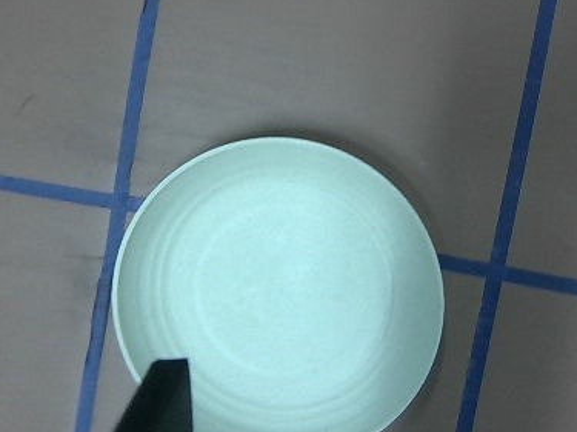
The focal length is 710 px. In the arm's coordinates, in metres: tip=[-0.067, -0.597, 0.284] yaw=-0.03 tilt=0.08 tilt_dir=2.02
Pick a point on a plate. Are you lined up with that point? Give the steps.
Plate: pixel (277, 268)
Going straight down, the gripper lands at: (386, 197)
Error right in the picture ≈ -0.070 m
Error up in the picture ≈ -0.047 m
Picture right, in the arm's axes = (cos(yaw), sin(yaw)) = (cos(-0.03), sin(-0.03)) = (1.000, -0.030)
Picture up, in the arm's axes = (-sin(yaw), cos(yaw)) = (0.030, 1.000)
Move = error right × picture right + error up × picture up = -0.070 × (1.000, -0.030) + (-0.047) × (0.030, 1.000) = (-0.071, -0.045) m
New position = tip + move = (-0.067, -0.597) + (-0.071, -0.045) = (-0.138, -0.642) m
Length of the move = √((-0.071)² + (-0.045)²) = 0.084 m
Lined up (within 0.02 m)? 0.084 ≥ 0.02, so no
